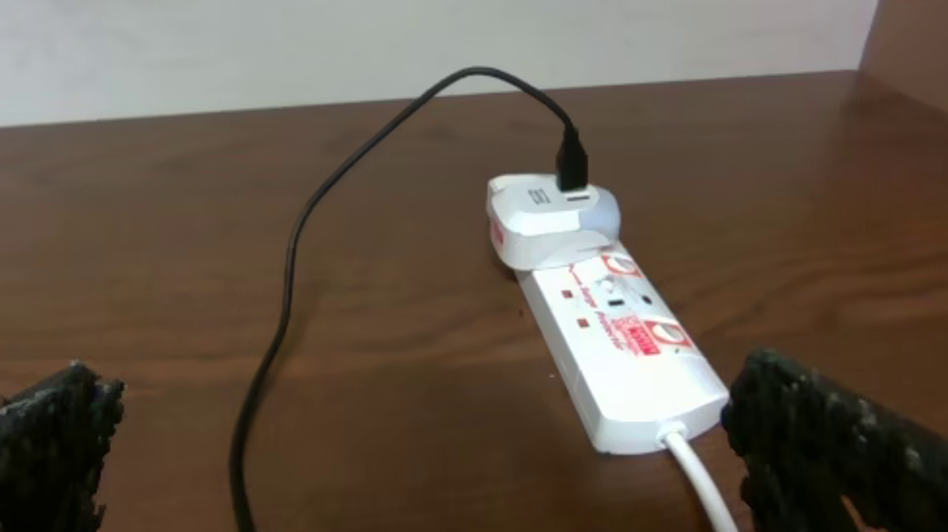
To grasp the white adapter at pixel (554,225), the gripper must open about 2.8 inches.
